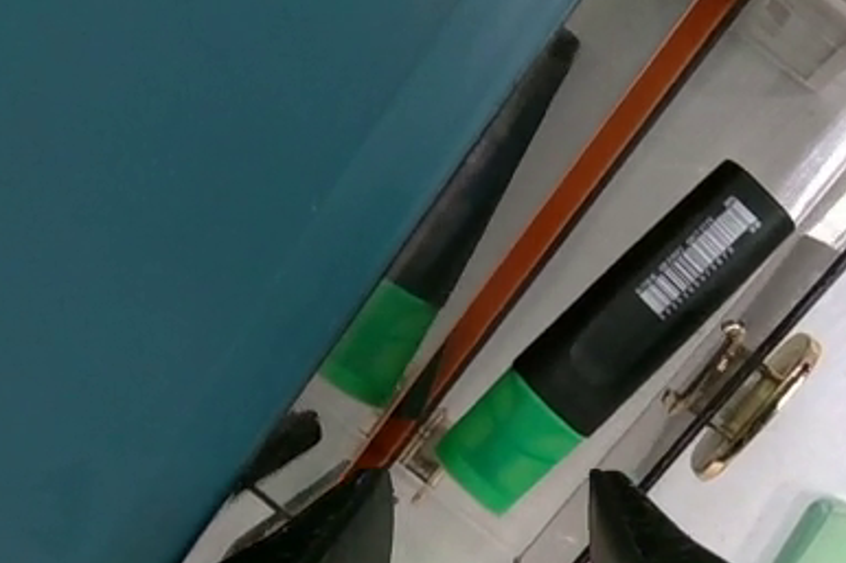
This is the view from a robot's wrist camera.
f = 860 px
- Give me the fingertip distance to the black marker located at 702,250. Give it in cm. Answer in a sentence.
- The distance from the fingertips to the black marker located at 702,250 is 8.9cm.
